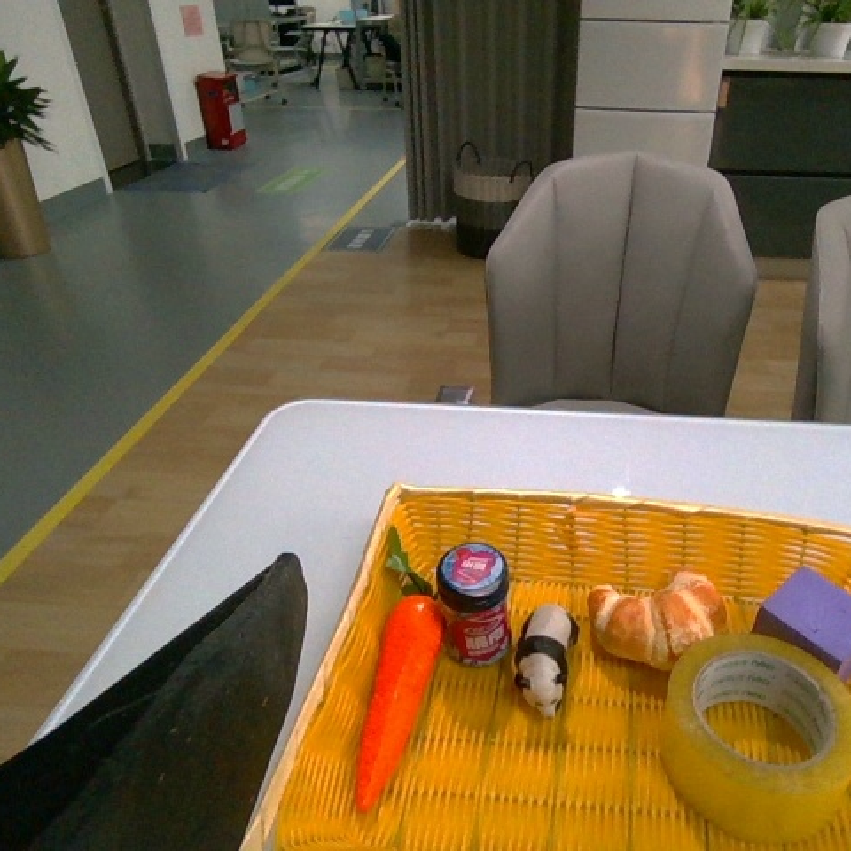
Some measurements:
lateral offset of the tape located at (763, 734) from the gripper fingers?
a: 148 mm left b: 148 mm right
b: 148 mm right
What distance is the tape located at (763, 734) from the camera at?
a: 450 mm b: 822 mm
a: 450 mm
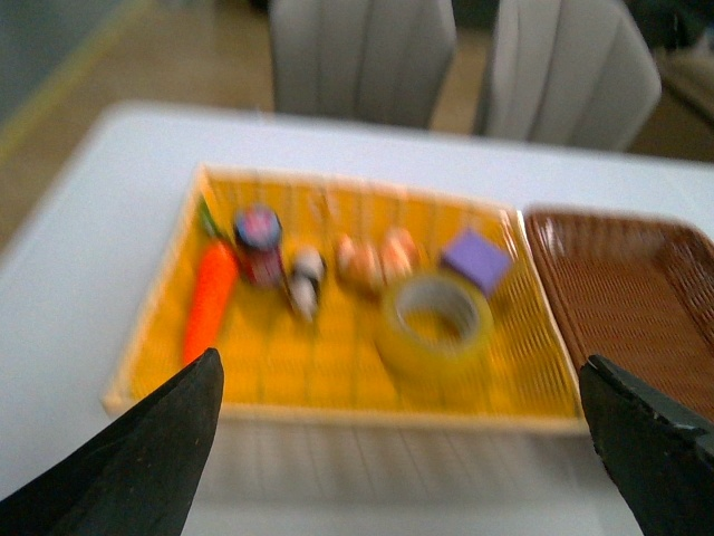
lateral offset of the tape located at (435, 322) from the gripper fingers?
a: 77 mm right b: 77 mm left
a: 77 mm right
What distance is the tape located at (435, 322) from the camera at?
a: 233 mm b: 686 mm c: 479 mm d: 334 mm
c: 479 mm
